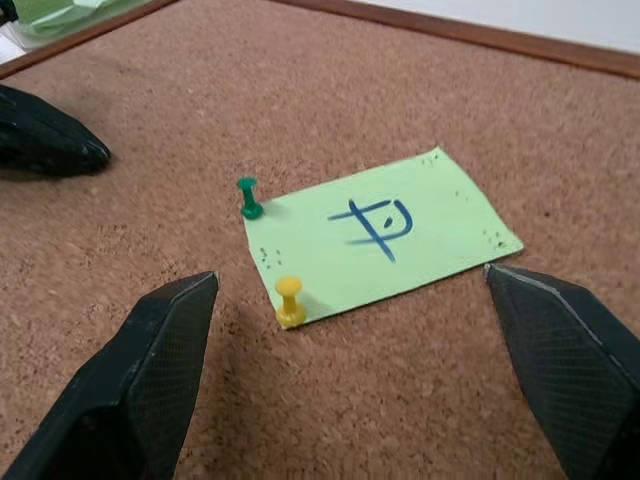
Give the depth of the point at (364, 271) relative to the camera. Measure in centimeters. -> Approximately 11.5 cm.
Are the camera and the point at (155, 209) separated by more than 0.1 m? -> yes
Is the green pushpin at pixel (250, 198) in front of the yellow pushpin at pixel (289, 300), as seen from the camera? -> no
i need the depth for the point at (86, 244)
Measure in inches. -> The depth is 5.4 in.
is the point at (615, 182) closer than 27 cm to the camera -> yes
